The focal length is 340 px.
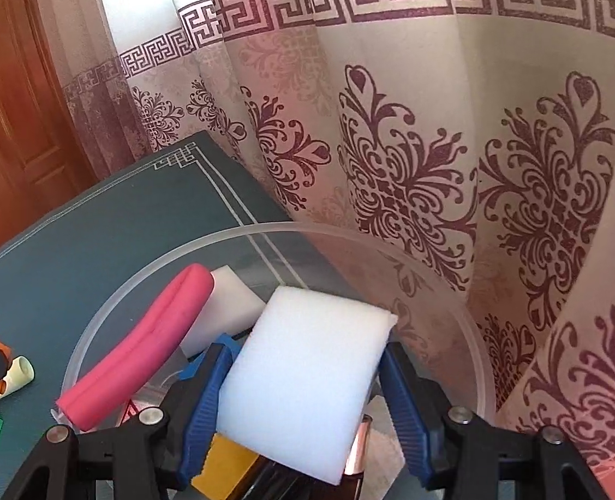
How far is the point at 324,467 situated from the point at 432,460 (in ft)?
0.127

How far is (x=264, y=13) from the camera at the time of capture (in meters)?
0.179

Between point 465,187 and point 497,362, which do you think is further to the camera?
point 497,362

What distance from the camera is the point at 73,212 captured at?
1.390ft

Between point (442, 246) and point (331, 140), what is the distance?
11.4 centimetres

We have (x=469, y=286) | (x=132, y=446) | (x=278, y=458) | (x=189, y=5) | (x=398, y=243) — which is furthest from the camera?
(x=189, y=5)

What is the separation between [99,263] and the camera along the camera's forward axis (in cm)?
30.2

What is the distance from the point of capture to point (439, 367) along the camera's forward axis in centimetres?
16.8

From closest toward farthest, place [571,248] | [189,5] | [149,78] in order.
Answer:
[571,248] → [189,5] → [149,78]

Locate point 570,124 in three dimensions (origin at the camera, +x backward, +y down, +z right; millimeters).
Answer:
(-104, -56, 113)

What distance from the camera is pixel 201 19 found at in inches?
9.86

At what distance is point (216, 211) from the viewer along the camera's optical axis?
32.5 centimetres

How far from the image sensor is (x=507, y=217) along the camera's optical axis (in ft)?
0.576

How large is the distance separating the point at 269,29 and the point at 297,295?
176 millimetres

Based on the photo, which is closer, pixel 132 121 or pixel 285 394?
pixel 285 394

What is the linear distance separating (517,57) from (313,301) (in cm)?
14.3

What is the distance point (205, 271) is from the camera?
17.3 cm

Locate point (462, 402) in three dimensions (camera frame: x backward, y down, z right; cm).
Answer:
(-13.8, 7.3, 7.5)

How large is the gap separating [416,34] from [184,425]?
0.143 meters

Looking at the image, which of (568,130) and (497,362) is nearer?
(568,130)

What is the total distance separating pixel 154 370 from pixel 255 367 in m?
0.066

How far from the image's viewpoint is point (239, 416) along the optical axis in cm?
9.7

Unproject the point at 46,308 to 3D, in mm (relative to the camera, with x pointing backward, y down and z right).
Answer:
(-265, 56, -267)
